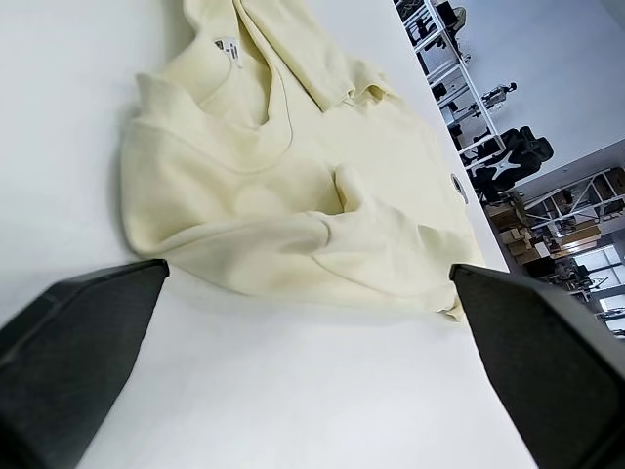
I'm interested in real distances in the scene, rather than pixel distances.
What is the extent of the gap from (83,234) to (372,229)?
118 millimetres

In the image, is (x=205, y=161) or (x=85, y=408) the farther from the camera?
(x=205, y=161)

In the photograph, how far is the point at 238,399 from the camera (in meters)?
0.104

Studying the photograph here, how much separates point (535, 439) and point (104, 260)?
4.72 inches

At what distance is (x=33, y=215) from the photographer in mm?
84

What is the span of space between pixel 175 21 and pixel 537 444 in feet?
0.709

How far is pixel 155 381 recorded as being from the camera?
89 millimetres

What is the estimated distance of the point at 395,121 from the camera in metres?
0.326

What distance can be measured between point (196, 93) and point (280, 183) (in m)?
0.053

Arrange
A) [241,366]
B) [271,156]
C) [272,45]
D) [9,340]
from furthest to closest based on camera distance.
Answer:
1. [272,45]
2. [271,156]
3. [241,366]
4. [9,340]

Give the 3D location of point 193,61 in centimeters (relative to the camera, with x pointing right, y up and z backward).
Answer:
(-4.6, 7.4, -11.5)

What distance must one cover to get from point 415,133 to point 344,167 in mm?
220

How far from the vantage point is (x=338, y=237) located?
0.124 m

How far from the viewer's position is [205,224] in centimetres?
10.0

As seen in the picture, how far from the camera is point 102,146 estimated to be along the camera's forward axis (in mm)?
104

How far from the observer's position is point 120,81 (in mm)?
118

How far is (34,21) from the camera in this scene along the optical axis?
0.336 feet

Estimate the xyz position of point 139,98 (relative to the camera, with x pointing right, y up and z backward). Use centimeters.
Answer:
(-7.1, 6.3, -12.1)

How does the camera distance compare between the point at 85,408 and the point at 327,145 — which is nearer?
the point at 85,408

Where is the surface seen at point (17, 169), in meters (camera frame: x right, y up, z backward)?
(-0.086, 0.024, -0.085)

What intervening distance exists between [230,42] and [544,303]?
18.2cm

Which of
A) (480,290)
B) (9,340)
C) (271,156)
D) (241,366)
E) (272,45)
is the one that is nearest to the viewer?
(9,340)

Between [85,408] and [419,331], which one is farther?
[419,331]
